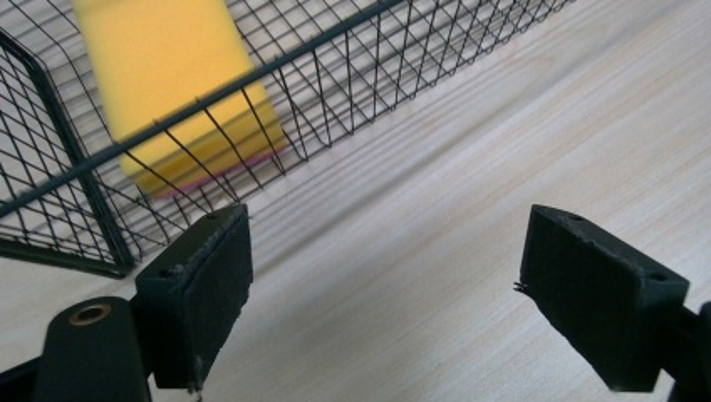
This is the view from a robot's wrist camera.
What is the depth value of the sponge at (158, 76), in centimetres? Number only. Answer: 16.3
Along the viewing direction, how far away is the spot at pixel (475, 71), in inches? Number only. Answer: 8.0
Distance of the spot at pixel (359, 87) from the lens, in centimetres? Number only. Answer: 20.2
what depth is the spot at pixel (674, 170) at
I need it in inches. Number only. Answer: 7.2
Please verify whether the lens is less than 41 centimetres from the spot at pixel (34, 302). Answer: yes
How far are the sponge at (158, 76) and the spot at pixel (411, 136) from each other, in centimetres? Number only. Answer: 12.4
